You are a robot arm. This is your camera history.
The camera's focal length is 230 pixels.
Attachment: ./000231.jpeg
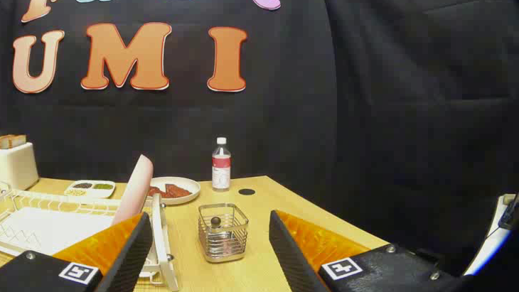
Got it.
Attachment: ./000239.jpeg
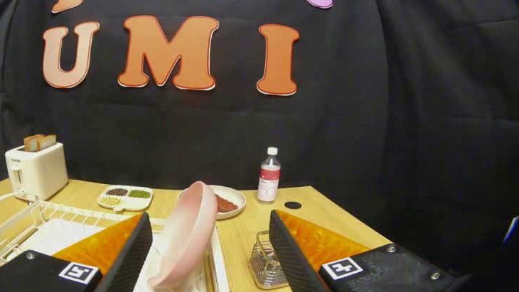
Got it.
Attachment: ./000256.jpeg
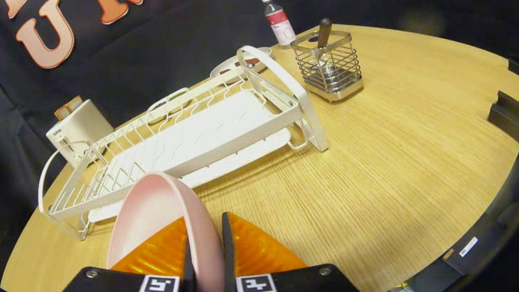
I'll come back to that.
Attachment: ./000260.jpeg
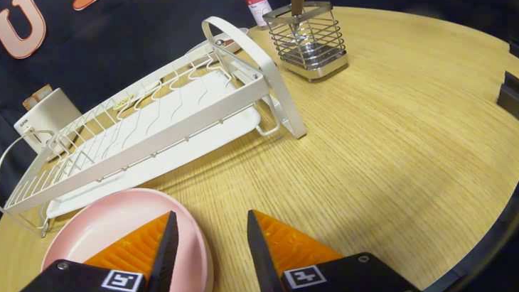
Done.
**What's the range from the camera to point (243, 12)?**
The camera is 646 millimetres from point (243, 12).

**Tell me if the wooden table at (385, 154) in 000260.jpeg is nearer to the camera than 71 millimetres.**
no

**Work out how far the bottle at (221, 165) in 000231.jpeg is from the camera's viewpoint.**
It's about 679 millimetres away.

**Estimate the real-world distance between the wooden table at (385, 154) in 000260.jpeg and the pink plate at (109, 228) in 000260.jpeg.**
Looks like 275 millimetres.

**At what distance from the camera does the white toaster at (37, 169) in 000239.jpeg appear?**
Depth: 385 millimetres.

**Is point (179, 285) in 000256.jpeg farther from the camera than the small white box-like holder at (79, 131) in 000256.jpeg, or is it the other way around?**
It would be the small white box-like holder at (79, 131) in 000256.jpeg.

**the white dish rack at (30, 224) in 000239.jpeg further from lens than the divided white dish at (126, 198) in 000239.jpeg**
no

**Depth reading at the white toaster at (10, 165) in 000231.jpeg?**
About 350 millimetres.

